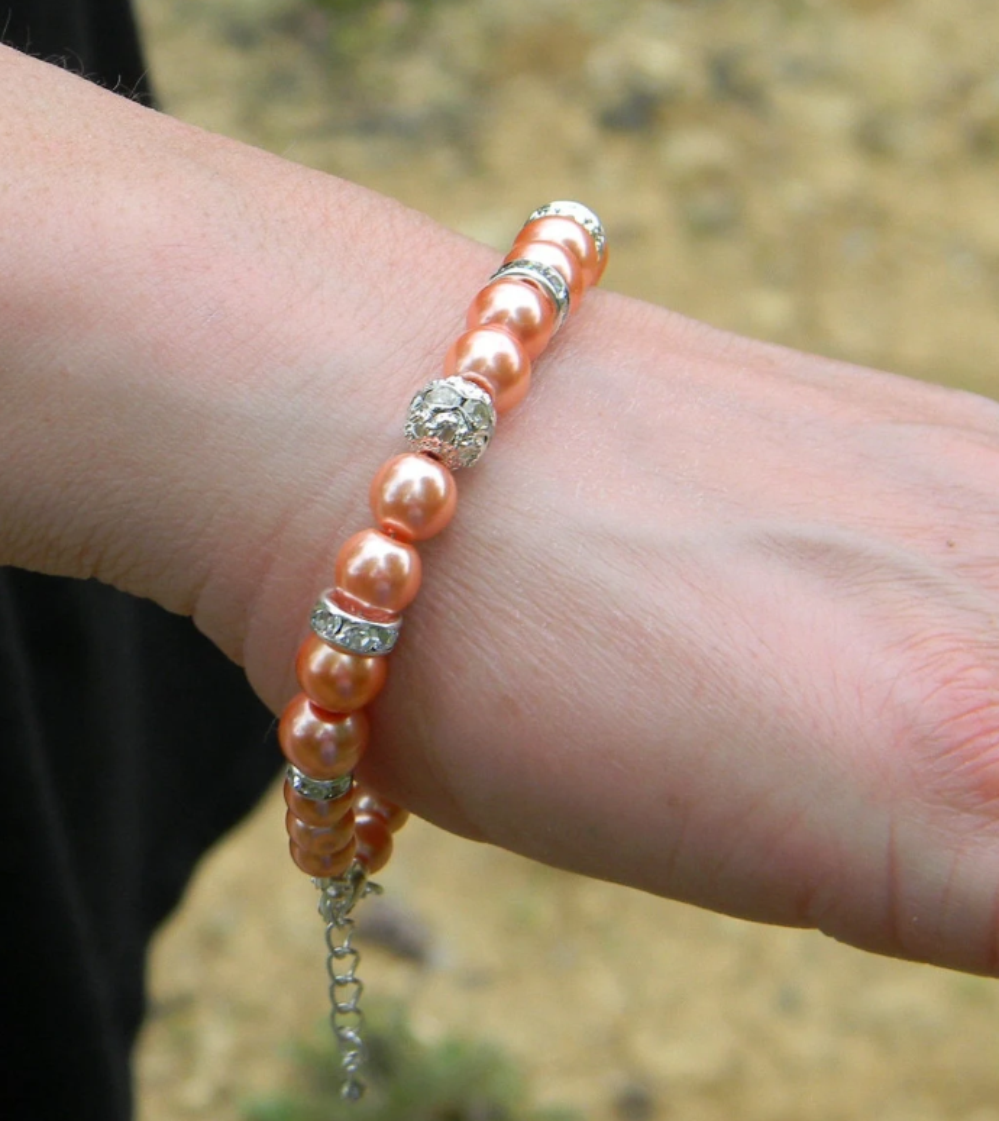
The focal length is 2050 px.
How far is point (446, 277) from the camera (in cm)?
20.3
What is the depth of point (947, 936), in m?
0.185
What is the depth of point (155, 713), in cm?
25.9
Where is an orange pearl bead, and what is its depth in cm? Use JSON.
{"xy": [338, 675], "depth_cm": 18.6}
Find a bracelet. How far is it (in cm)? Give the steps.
Location: (394, 578)
Edge pixels: (343, 1092), (532, 216)
Span in the image = √((532 - 343)² + (1092 - 216)²) = 896 px
Real span ≈ 8.3 cm
Distance = focal length × real span / span in the image = 2050 × 8.3 / 896 = 19.0 cm
